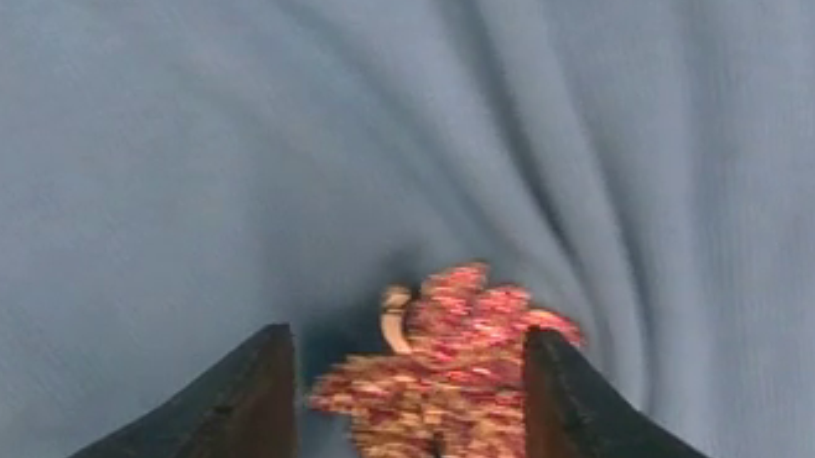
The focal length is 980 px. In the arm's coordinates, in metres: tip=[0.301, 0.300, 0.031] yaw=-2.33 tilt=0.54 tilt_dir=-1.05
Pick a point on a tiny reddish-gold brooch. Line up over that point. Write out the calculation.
Tiny reddish-gold brooch: pixel (439, 399)
Going straight down, the gripper lands at: (395, 309)
Error right in the image ≈ 0.007 m
Error up in the image ≈ -0.016 m
Image right, in the arm's axes = (cos(yaw), sin(yaw)) = (cos(-2.33), sin(-2.33)) = (-0.688, -0.725)
Image up, in the arm's axes = (-sin(yaw), cos(yaw)) = (0.725, -0.688)
Move = error right × image right + error up × image up = 0.007 × (-0.688, -0.725) + (-0.016) × (0.725, -0.688) = (-0.016, 0.006) m
Target = tip + move = (0.301, 0.300) + (-0.016, 0.006) = (0.285, 0.306) m
Length of the move = √((-0.016)² + 0.006²) = 0.017 m
Lined up before moving (within 0.02 m)? 0.017 < 0.02, so yes
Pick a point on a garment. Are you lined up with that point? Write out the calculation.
Garment: pixel (120, 3)
Going straight down, the gripper lands at: (395, 309)
Error right in the image ≈ -0.038 m
Error up in the image ≈ 0.052 m
Image right, in the arm's axes = (cos(yaw), sin(yaw)) = (cos(-2.33), sin(-2.33)) = (-0.688, -0.725)
Image up, in the arm's axes = (-sin(yaw), cos(yaw)) = (0.725, -0.688)
Move = error right × image right + error up × image up = -0.038 × (-0.688, -0.725) + 0.052 × (0.725, -0.688) = (0.064, -0.008) m
Target = tip + move = (0.301, 0.300) + (0.064, -0.008) = (0.365, 0.292) m
Length of the move = √(0.064² + (-0.008)²) = 0.064 m
Lined up (within 0.02 m)? 0.064 ≥ 0.02, so no
